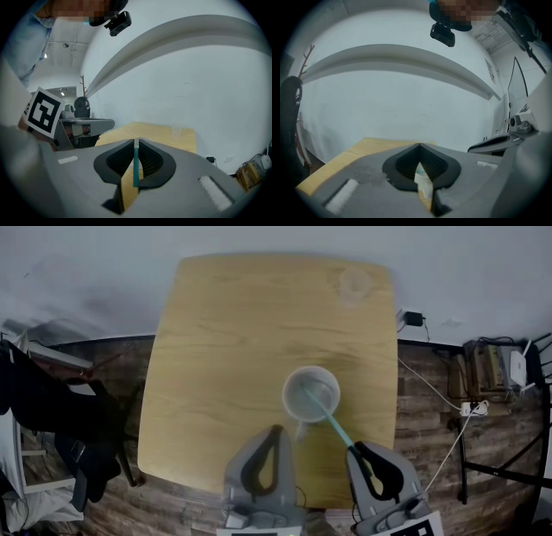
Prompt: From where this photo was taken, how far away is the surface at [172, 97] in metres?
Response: 0.430

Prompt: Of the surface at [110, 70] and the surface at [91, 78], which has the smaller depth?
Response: surface at [110, 70]

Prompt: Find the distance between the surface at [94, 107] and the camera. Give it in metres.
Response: 1.600

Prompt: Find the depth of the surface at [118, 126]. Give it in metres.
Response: 0.957

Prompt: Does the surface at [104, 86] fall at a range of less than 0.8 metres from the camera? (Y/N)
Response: N

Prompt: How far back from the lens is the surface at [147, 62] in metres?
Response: 0.489

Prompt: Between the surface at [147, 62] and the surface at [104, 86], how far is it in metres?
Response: 0.852

